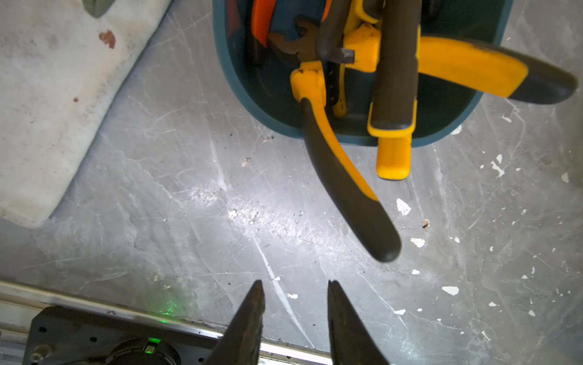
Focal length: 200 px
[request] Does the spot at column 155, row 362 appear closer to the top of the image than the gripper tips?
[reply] No.
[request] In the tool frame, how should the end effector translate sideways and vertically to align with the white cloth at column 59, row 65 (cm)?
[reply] It's 16.2 centimeters to the left and 8.9 centimeters up.
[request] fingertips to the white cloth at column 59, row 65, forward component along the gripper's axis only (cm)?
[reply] Approximately 9.5 centimeters.
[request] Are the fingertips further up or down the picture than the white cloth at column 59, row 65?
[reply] In the picture, the fingertips appear further down.
